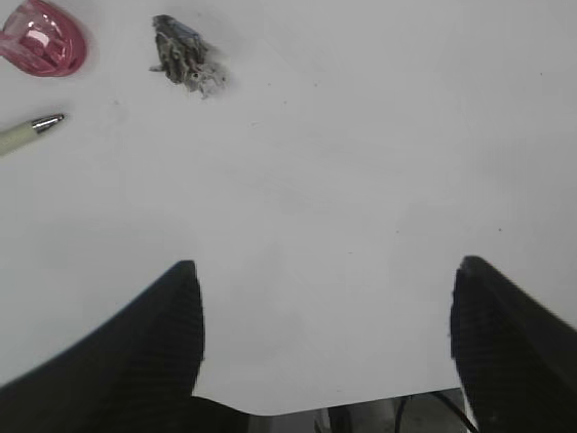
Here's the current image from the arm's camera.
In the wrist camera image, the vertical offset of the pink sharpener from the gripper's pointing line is 2.2 centimetres up.
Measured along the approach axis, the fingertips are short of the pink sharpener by 18.6 centimetres.
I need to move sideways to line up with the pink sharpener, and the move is 15.1 centimetres left.
